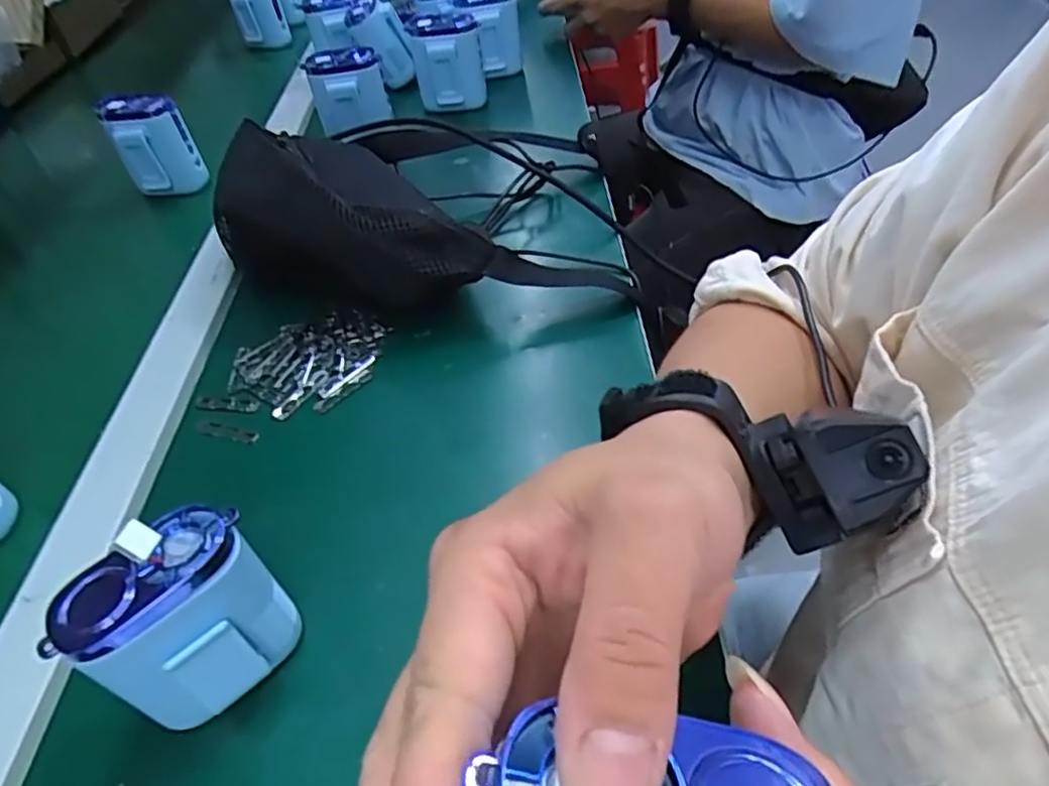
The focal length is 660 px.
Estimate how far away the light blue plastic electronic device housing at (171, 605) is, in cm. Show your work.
Edges: (72, 666), (236, 510)
Actual span ≈ 9.1 cm
Span in the image = √((236 - 72)² + (666 - 510)²) = 226 px
Depth = focal length · actual span / span in the image = 660 · 9.1 / 226 = 26.6 cm
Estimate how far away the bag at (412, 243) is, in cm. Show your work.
Edges: (214, 190), (639, 294)
Actual span ≈ 32.7 cm
Span in the image = √((639 - 214)² + (294 - 190)²) = 438 px
Depth = focal length · actual span / span in the image = 660 · 32.7 / 438 = 49.3 cm
